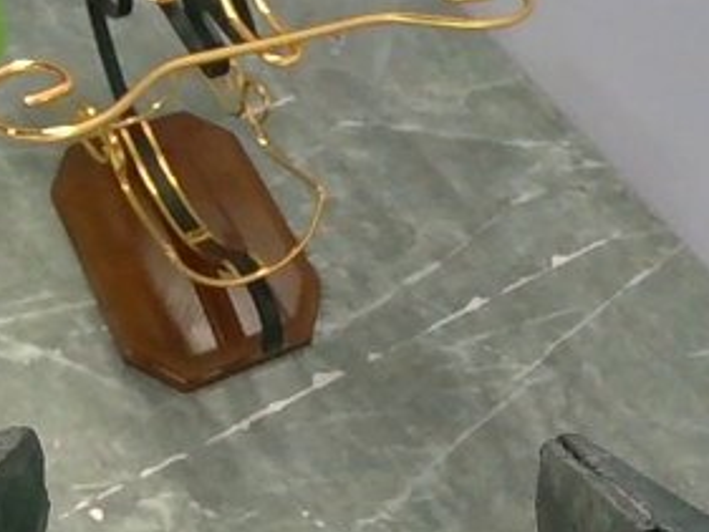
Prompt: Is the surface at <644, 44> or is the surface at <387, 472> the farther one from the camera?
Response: The surface at <644, 44>

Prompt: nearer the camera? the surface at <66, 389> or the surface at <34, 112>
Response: The surface at <66, 389>

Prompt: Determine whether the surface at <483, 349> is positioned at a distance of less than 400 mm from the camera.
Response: Nope

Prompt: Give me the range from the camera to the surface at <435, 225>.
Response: 713 mm

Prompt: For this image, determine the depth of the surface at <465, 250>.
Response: 702 mm

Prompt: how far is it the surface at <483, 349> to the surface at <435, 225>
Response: 104 mm

